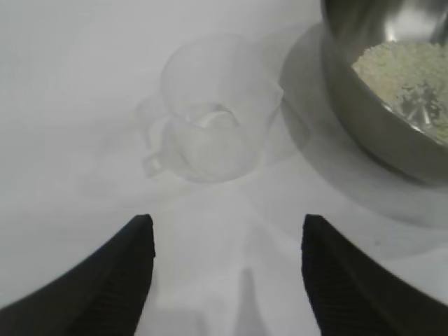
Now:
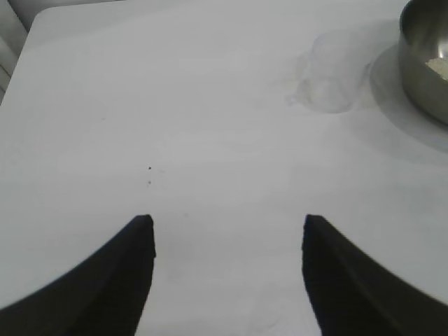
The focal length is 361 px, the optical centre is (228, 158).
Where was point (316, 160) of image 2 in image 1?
[211, 296]
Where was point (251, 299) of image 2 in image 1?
out of view
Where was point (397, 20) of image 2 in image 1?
out of view
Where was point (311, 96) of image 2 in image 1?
[190, 150]
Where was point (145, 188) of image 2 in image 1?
out of view
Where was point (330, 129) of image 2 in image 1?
[230, 216]
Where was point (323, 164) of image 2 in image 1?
[226, 302]
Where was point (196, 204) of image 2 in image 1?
out of view
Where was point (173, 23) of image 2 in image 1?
out of view
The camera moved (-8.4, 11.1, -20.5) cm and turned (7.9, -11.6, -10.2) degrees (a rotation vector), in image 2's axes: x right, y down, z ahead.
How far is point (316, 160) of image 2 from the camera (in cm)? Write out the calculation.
In image 1: (211, 296)
Lens distortion: small
With the camera's turn undone = (211, 296) rotated by (-7.9, 11.6, 10.2) degrees = (255, 358)
Parallax in y = 358 − 160 = 198 px
Pixels from centre = 358 − 158 = 200 px
Depth = (focal length × move down − pixels from centre × move ahead) / parallax = (361 × 11.1 − 200 × (-20.5)) / 198 = (4007.1 − (-4100)) / 198 = 8107.1 / 198 = 40.9 cm
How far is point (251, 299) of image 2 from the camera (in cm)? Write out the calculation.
In image 1: out of view, so can't triangulate
Depth by eye ≈ 32.6 cm
